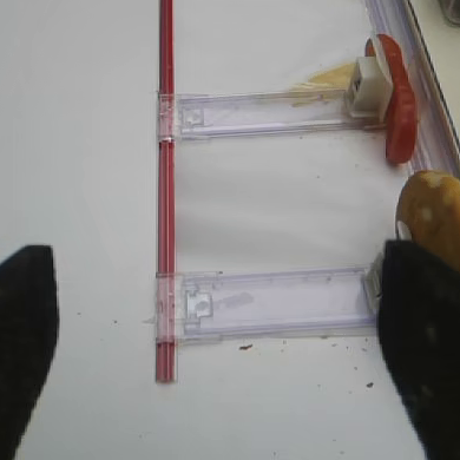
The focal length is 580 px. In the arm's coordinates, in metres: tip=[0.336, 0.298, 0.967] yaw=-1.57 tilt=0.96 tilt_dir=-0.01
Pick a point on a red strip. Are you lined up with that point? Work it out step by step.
Red strip: at (164, 348)
Spot straight below the gripper: (213, 435)
Error right in the picture ~ -0.027 m
Error up in the picture ~ 0.044 m
Picture right, in the arm's axes = (cos(yaw), sin(yaw)) = (cos(-1.57), sin(-1.57)) = (0.001, -1.000)
Picture up, in the arm's axes = (-sin(yaw), cos(yaw)) = (1.000, 0.001)
Move = error right * picture right + error up * picture up = -0.027 * (0.001, -1.000) + 0.044 * (1.000, 0.001) = (0.044, 0.027) m
Goal = tip + move = (0.336, 0.298) + (0.044, 0.027) = (0.380, 0.325) m
Length of the move = sqrt(0.044**2 + 0.027**2) = 0.052 m
Lined up (within 0.02 m)? 0.052 >= 0.02, so no
